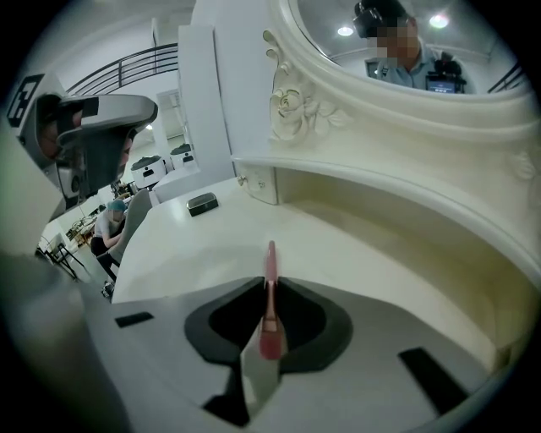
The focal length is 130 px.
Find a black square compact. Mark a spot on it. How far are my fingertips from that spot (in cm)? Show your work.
Where the fingertips would meet: pixel (263, 273), depth ≈ 10.7 cm
Black square compact: pixel (202, 203), depth ≈ 24.7 cm
Ahead = object depth - fingertip depth = 24.7 - 10.7 = 14.0 cm
Right of the fingertips ≈ -13.6 cm
Down from the fingertips ≈ -7.5 cm
Distance = √(ahead² + right² + down²) = √(14.0² + (-13.6)² + (-7.5)²) = 20.9 cm
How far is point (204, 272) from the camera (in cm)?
12.6
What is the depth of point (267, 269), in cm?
12.2
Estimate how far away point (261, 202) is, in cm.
25.1
